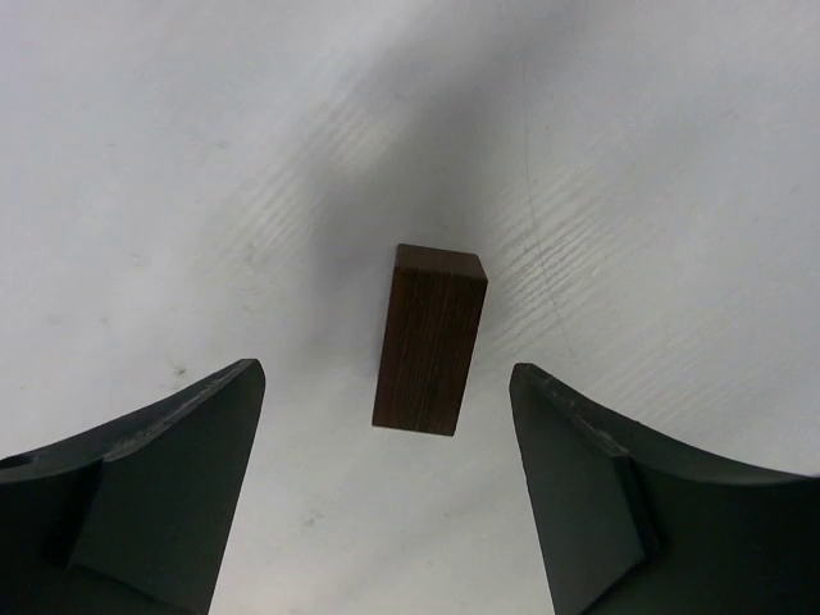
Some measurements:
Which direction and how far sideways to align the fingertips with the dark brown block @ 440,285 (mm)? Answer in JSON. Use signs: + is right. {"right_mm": 16}
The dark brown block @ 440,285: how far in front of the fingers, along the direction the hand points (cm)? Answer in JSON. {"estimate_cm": 2}
